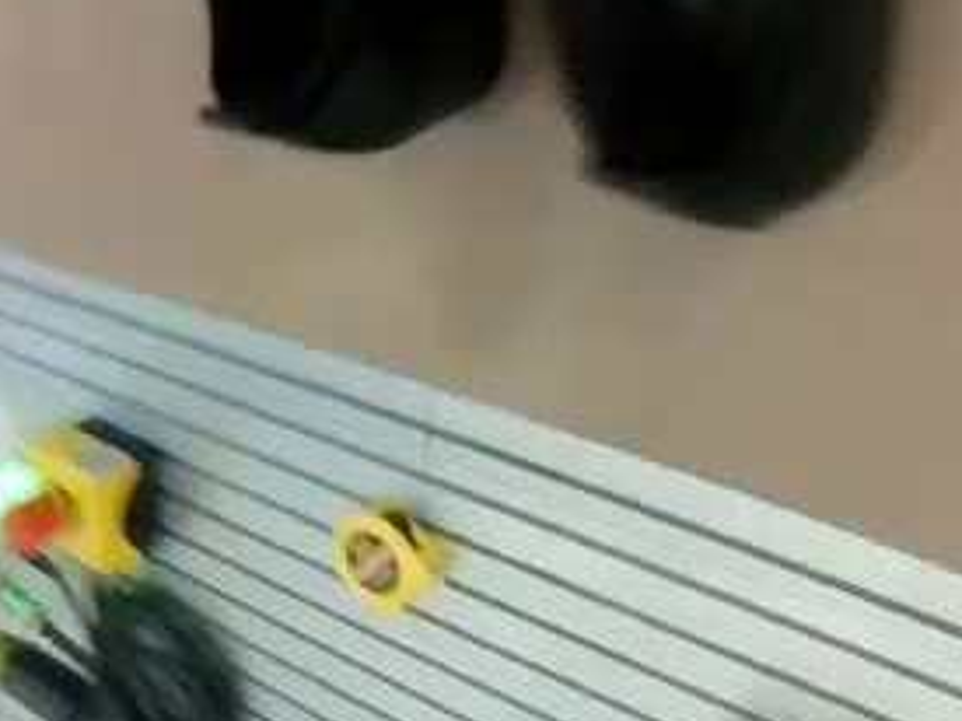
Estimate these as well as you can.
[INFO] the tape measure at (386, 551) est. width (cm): 5.9
